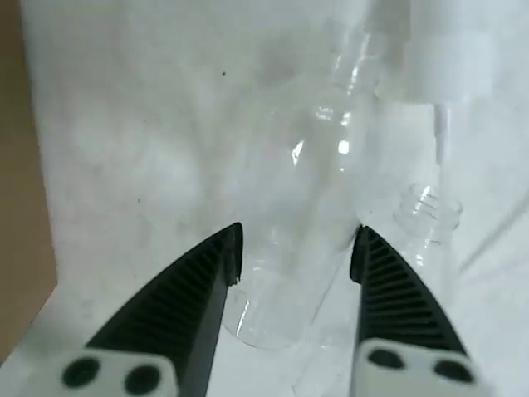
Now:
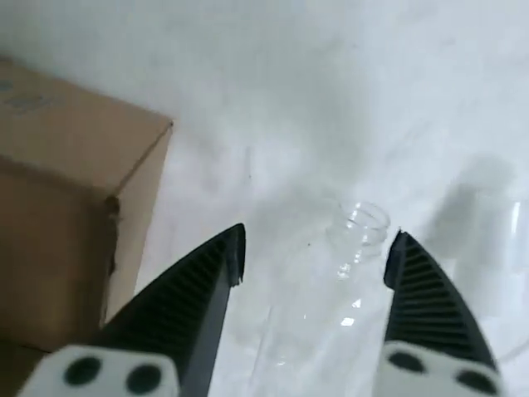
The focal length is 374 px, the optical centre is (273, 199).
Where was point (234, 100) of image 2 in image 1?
out of view
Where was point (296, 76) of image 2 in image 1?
out of view
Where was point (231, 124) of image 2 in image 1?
out of view
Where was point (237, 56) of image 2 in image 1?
out of view
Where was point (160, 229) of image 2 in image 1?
[45, 81]
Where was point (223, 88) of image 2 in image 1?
out of view
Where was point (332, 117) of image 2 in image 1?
out of view
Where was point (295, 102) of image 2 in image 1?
out of view
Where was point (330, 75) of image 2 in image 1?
out of view
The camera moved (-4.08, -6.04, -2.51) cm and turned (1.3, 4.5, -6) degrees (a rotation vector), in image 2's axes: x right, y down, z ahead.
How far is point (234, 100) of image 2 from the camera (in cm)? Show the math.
Same point in image 1: out of view, so can't triangulate
Depth by eye ≈ 12.2 cm
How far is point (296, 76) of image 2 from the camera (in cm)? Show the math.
Same point in image 1: out of view, so can't triangulate
Depth by eye ≈ 11.7 cm
